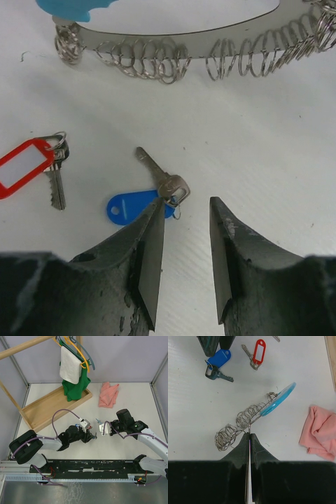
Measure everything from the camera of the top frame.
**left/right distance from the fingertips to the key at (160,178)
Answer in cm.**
Compared with the fingertips, the key at (160,178) sits off to the side by 1.9 cm to the left.

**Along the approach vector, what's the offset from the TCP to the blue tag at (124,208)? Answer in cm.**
The remaining forward travel before the fingers are even with the blue tag at (124,208) is 1.8 cm.

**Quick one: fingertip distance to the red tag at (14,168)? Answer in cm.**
Measured from the fingertips, the red tag at (14,168) is 11.4 cm away.

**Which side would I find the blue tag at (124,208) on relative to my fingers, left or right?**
Relative to the gripper, the blue tag at (124,208) is on the left.

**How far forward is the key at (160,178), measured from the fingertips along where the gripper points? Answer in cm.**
Along the gripper's pointing direction, the key at (160,178) lies ahead of the fingertips by 4.2 cm.

